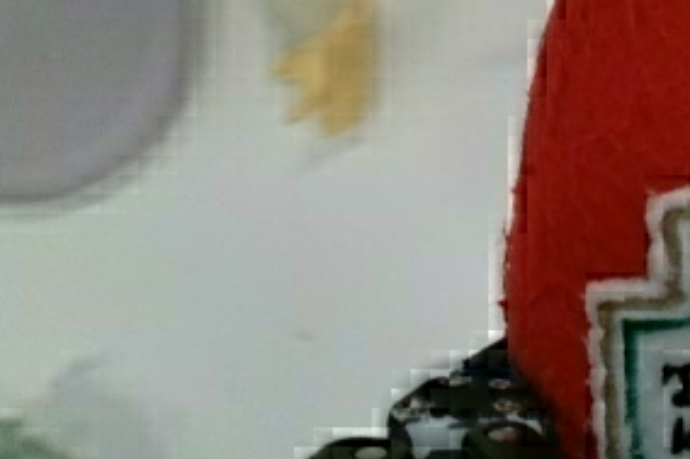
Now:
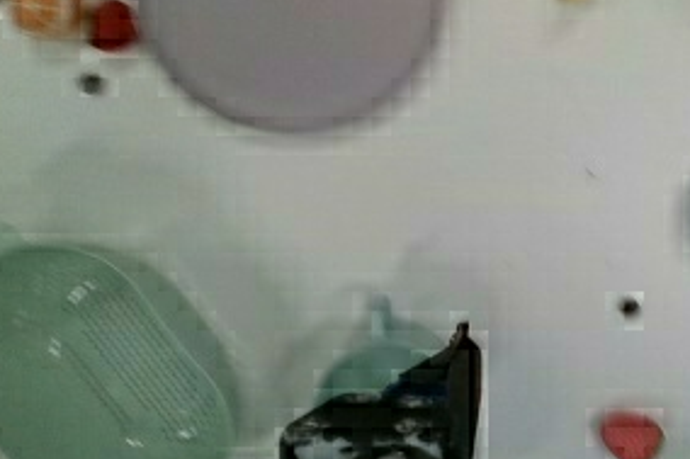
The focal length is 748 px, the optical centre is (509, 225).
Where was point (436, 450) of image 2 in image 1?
on the gripper
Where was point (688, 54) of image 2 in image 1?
out of view
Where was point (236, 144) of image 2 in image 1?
out of view
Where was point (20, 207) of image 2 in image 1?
out of view
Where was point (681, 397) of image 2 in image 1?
out of view
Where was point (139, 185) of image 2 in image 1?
out of view
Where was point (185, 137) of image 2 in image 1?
out of view
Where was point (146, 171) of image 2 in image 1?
out of view
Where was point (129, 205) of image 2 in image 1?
out of view
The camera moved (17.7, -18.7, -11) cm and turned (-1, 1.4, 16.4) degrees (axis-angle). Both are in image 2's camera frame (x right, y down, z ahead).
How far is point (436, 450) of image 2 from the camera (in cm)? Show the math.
Match in image 1: it moves with the camera, so can't triangulate
Depth ~ 11.0 cm
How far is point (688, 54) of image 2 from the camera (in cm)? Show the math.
Match in image 1: out of view, so can't triangulate
Depth ~ 55.1 cm
